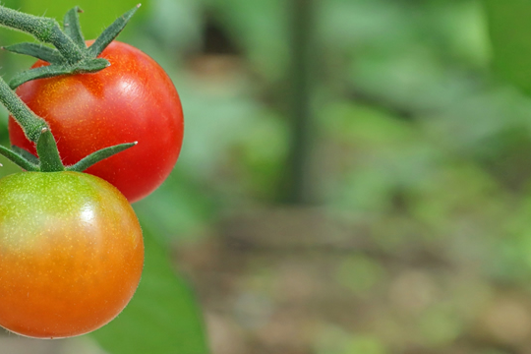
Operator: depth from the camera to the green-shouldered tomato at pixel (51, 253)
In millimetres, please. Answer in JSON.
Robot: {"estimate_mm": 173}
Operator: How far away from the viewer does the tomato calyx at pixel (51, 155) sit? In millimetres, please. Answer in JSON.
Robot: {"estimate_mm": 179}
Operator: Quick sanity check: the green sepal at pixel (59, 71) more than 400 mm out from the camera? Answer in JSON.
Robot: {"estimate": false}
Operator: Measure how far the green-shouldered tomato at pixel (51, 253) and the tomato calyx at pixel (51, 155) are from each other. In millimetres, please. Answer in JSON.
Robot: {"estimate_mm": 16}
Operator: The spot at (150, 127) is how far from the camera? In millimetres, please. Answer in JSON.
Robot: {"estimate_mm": 197}
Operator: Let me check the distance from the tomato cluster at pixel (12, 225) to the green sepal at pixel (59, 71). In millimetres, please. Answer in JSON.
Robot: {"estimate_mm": 30}
